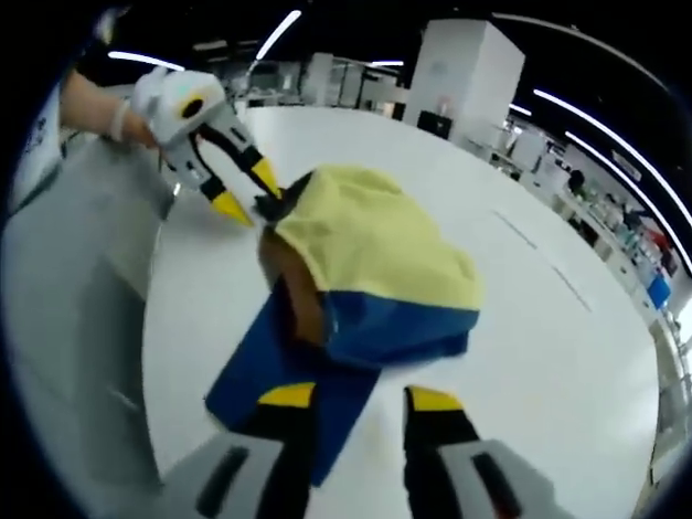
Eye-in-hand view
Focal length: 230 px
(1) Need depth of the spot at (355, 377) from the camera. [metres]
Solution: 0.135 metres
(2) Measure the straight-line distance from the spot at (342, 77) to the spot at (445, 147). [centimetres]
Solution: 508.5 centimetres
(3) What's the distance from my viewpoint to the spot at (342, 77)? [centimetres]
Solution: 419.1 centimetres
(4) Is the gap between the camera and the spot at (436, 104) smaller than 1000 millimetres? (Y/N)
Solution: N
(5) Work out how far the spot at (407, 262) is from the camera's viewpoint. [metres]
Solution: 0.154 metres
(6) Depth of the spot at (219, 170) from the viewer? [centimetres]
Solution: 37.2 centimetres
